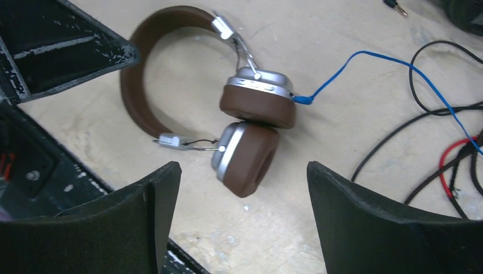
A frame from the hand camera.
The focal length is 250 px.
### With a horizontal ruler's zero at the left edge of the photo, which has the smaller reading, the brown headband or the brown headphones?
the brown headband

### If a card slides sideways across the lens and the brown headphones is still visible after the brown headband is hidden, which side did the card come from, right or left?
left

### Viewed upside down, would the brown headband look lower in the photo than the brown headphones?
yes

